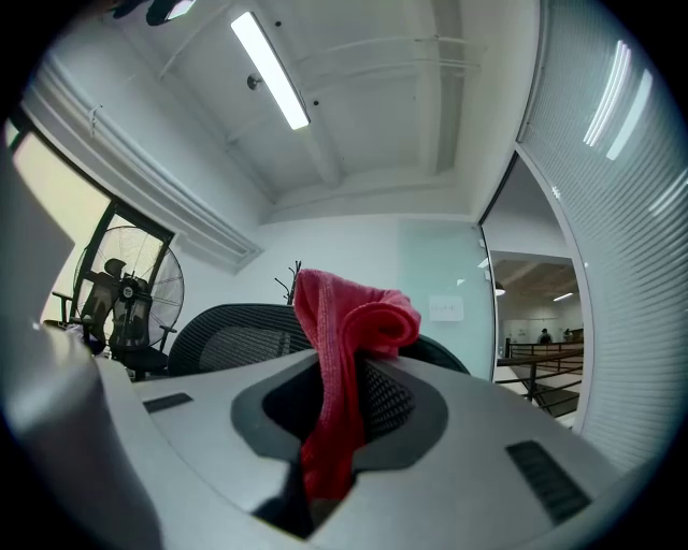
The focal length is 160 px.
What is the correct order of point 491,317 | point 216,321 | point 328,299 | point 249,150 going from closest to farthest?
point 328,299 → point 216,321 → point 491,317 → point 249,150

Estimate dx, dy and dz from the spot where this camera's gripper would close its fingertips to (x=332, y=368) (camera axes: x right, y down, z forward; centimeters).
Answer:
(0.1, 0.0, -2.7)

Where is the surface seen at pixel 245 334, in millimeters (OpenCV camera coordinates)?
(-108, 69, 154)

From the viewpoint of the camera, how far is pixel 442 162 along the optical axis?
6.240 ft

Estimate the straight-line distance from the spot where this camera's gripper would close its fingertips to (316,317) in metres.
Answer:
0.028

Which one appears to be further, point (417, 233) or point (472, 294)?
point (417, 233)

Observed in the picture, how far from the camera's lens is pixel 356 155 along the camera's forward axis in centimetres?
209.2

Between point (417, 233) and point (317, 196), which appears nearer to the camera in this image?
point (417, 233)

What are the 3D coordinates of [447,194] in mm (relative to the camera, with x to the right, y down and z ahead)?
(1323, -980, 1763)

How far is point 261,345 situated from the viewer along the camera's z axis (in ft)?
0.496

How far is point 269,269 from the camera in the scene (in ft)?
6.793

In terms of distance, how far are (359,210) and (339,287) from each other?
83.58 inches

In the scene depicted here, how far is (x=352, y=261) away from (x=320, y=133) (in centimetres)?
172.7

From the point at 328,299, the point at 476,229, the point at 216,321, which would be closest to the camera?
the point at 328,299

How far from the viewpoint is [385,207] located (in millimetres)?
1944

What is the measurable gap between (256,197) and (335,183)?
4.555 feet

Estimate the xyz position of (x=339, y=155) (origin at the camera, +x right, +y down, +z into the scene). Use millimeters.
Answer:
(-82, -1732, 2114)

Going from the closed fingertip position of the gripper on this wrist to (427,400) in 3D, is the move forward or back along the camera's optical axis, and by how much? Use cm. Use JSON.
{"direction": "back", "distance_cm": 5.8}

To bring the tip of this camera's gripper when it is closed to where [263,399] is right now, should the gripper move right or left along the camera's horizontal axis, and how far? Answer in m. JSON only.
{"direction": "left", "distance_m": 0.025}

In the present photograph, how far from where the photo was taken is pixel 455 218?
154.6 cm

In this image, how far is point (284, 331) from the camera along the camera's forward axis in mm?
155

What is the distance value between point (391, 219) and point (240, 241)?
6.776ft

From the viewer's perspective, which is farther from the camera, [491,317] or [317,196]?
[317,196]

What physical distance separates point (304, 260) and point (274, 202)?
1638mm

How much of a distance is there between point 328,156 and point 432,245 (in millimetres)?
1845

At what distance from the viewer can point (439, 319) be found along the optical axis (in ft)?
4.159

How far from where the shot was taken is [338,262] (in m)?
1.787
